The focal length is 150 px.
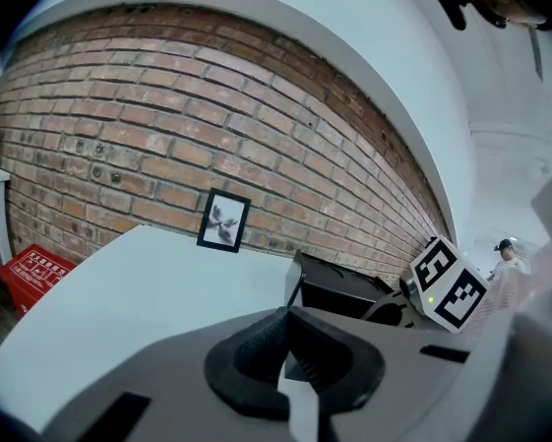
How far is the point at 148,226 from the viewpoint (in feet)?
1.086

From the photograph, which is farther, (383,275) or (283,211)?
(383,275)

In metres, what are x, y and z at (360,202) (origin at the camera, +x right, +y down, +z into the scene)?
(0.349, -0.081, 0.560)

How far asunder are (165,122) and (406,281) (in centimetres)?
58.4

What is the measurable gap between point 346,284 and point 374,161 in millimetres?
547

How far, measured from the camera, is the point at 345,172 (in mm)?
504

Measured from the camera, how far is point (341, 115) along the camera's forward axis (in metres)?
0.444

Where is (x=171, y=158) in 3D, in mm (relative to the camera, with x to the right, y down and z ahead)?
(-270, -163, 331)

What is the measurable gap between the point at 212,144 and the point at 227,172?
0.087 meters

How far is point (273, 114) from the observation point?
0.383m

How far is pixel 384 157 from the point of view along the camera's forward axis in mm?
551

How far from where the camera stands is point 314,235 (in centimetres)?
52.3

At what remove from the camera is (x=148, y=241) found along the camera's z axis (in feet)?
0.897

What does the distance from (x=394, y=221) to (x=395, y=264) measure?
1.159 feet

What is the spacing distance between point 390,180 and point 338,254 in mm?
445

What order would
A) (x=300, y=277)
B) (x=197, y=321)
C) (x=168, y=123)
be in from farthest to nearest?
(x=168, y=123)
(x=300, y=277)
(x=197, y=321)

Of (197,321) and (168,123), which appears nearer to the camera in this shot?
(197,321)

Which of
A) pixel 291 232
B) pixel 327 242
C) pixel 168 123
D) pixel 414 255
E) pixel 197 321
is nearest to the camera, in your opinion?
pixel 197 321

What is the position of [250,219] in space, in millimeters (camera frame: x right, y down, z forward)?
(-76, -6, 435)

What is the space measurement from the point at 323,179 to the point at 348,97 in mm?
346

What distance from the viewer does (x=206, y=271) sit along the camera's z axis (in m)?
0.272

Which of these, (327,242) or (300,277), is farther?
(327,242)

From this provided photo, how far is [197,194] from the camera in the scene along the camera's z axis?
1.224 feet
